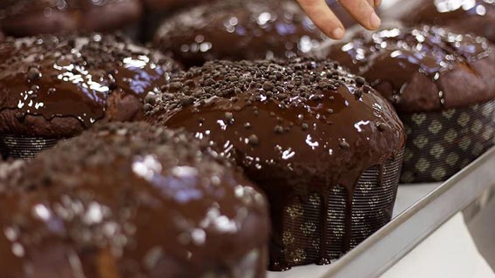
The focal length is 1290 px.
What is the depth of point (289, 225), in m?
0.883
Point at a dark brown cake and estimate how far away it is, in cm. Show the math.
Pixel: (297, 145)
Endpoints: (191, 69), (389, 215)
Apparent size = sqrt((389 - 191)^2 + (215 - 69)^2) = 246 px
True size ≈ 17.2 cm
Distance from the camera = focal length * true size / apparent size = 1290 * 17.2 / 246 = 90.2 cm
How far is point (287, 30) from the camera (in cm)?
123.8
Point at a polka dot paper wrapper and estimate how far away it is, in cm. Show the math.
Pixel: (361, 225)
Endpoints: (270, 260), (399, 172)
Apparent size = sqrt((399 - 270)^2 + (260 - 172)^2) = 156 px
True size ≈ 10.9 cm
Distance from the camera = focal length * true size / apparent size = 1290 * 10.9 / 156 = 90.1 cm
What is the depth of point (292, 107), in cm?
89.4
